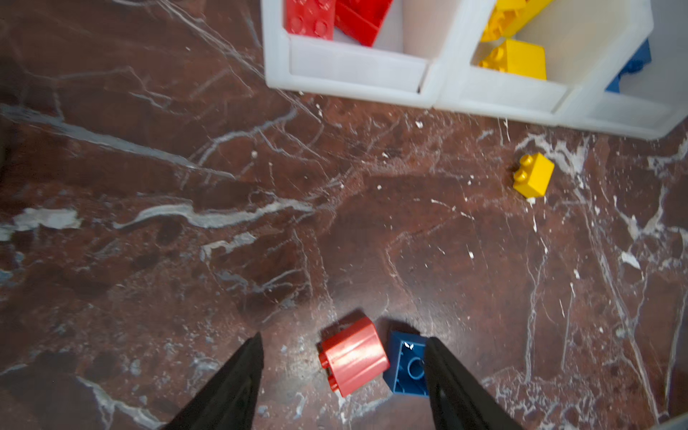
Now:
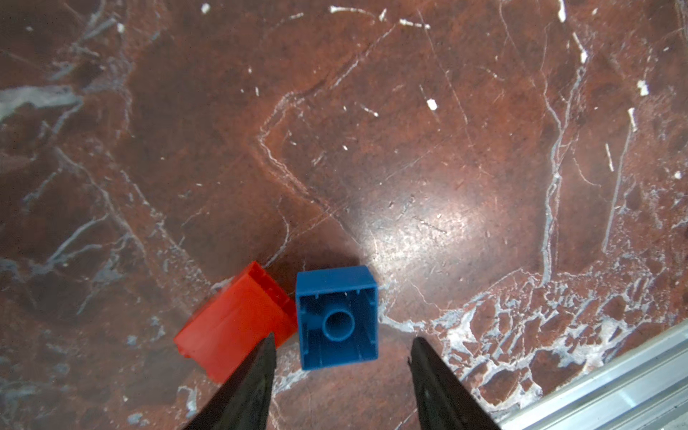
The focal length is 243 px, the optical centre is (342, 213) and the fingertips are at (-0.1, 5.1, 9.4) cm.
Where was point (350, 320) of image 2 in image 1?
[422, 367]
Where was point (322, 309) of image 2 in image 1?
[406, 356]
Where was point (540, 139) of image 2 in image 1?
[524, 287]
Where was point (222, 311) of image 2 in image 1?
[354, 342]
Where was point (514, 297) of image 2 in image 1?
[508, 387]
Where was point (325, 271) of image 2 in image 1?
[406, 334]
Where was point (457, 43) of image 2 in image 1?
[486, 229]
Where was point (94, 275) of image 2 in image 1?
[281, 301]
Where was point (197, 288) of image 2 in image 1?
[331, 324]
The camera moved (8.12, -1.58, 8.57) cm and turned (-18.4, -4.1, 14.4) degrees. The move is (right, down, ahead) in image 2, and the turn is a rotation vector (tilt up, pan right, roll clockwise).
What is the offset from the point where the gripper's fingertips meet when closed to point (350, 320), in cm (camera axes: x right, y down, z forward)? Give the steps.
Same point in image 1: (422, 367)
Lens distortion: small
Without the rotation = (422, 367) rotated by (18.4, 4.1, -14.4) degrees = (454, 254)
Shift in x = 454 - 350 = 104 px
Pixels from centre = 454 - 342 = 112 px
Depth = (focal length * move right - pixels from centre * move ahead) / shift = (243 * 8.12 - 112 * 8.57) / 104 = (1973.16 - 959.84) / 104 = 1013.32 / 104 = 9.7 cm
Right of the camera ~ 0.3 cm
Down from the camera ~ 4.0 cm
Offset = (right, down, depth) - fingertips = (0.3, 4.0, 9.7) - (-0.1, 5.1, 9.4) = (0.4, -1.1, 0.3) cm
Between the fingers? maybe
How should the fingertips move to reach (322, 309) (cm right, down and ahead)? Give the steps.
Same point in image 1: (406, 356)
Lens distortion: small
Without the rotation = (406, 356) rotated by (18.4, 4.1, -14.4) degrees = (438, 248)
Shift in x = 438 - 322 = 116 px
Pixels from centre = 438 - 342 = 96 px
Depth = (focal length * move right - pixels from centre * move ahead) / shift = (243 * 8.12 - 96 * 8.57) / 116 = (1973.16 - 822.72) / 116 = 1150.44 / 116 = 9.9 cm
Right of the camera ~ -0.8 cm
Down from the camera ~ 3.7 cm
Offset = (right, down, depth) - fingertips = (-0.8, 3.7, 9.9) - (-0.1, 5.1, 9.4) = (-0.7, -1.4, 0.5) cm
Between the fingers? maybe
